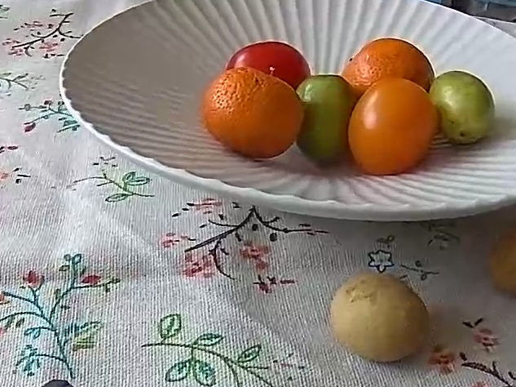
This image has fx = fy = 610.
Compare the depth of the red tomato at pixel (284,56) and the orange at pixel (249,108). Which is farther?
=> the red tomato
Check whether the width of the orange at pixel (249,108) is under 1.6 cm.
=> no
For this image, determine the depth of the green fruit at pixel (466,108).
=> 21.3 cm
